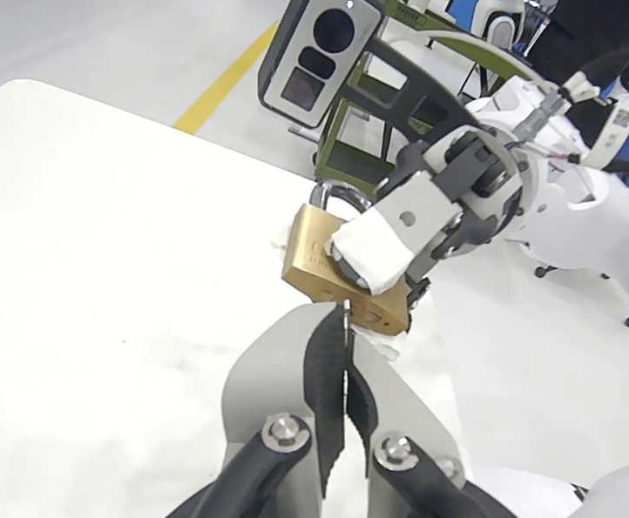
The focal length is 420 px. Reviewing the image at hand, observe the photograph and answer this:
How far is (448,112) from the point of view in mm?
245

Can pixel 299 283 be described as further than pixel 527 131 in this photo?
No

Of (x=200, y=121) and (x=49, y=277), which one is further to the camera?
(x=200, y=121)

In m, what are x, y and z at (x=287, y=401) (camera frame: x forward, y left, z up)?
(0.093, 0.006, -0.032)

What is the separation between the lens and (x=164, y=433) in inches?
11.66

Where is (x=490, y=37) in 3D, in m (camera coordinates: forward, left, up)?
(2.381, -0.950, 1.198)

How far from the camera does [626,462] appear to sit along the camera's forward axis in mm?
1407

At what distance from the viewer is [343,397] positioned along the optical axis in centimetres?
11.2

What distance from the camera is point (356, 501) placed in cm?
29.8

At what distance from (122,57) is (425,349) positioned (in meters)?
2.47

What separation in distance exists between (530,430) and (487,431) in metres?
0.21

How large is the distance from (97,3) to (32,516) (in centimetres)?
326.4

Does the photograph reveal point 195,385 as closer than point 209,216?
Yes

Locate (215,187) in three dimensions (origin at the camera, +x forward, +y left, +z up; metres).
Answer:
(0.570, 0.125, 0.089)

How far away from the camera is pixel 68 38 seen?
7.529ft

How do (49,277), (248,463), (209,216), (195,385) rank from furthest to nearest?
1. (209,216)
2. (49,277)
3. (195,385)
4. (248,463)

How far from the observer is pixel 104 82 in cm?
211.6

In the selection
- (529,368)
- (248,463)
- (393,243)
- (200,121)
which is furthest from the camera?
(200,121)

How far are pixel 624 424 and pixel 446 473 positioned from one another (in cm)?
212.0

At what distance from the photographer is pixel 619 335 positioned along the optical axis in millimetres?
2201

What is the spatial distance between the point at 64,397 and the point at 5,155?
0.30 meters

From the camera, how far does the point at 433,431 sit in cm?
8.6

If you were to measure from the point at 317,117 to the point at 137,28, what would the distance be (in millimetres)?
3011
